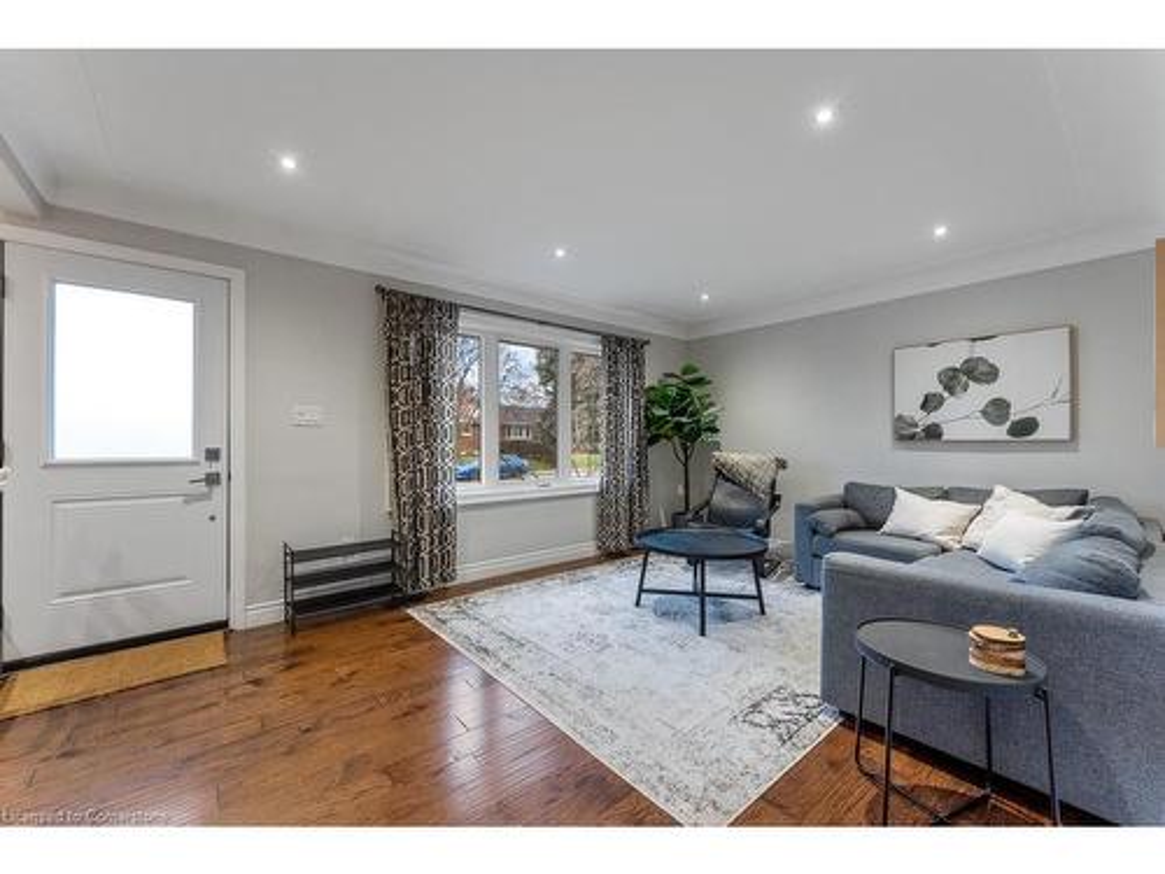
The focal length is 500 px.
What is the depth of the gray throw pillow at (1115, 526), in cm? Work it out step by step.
Endpoints: (1086, 512), (1155, 544)
Physical span ≈ 36.0 cm
Span in the image = sqrt((1155 - 1086)^2 + (544 - 512)^2) = 76 px
Distance = focal length * physical span / span in the image = 500 * 36.0 / 76 = 236.8 cm
